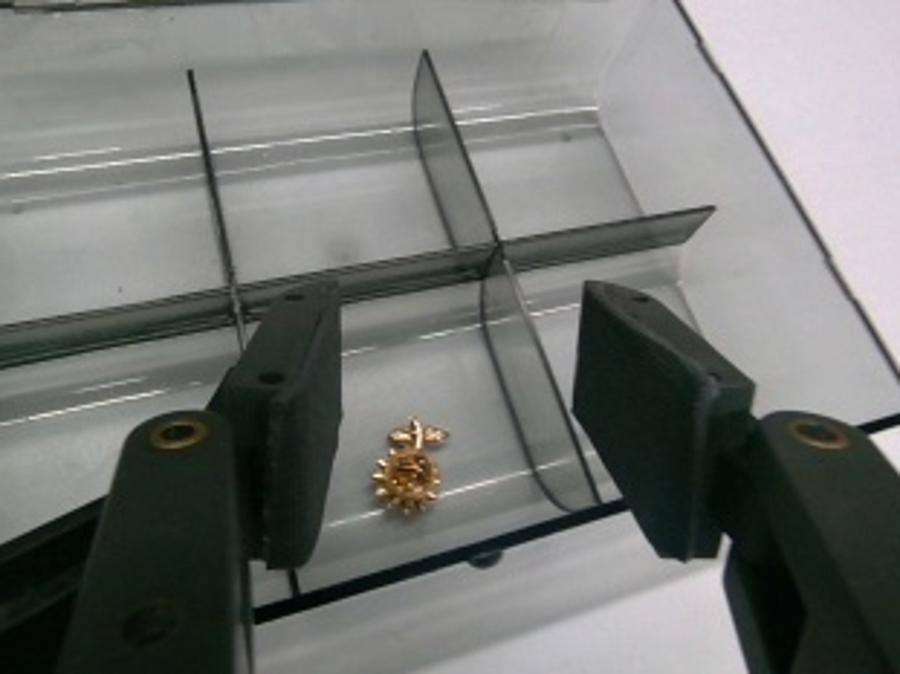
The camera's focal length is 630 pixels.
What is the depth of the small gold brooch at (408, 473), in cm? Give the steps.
True span ≈ 2.0 cm
Edge pixels: (395, 509), (427, 425)
Span in pixels = sqrt((427 - 395)^2 + (509 - 425)^2) = 90 px
Distance from the camera = focal length * true span / span in pixels = 630 * 2.0 / 90 = 14.0 cm
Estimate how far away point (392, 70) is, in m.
0.172
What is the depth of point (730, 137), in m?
0.146
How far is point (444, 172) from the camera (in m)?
0.163
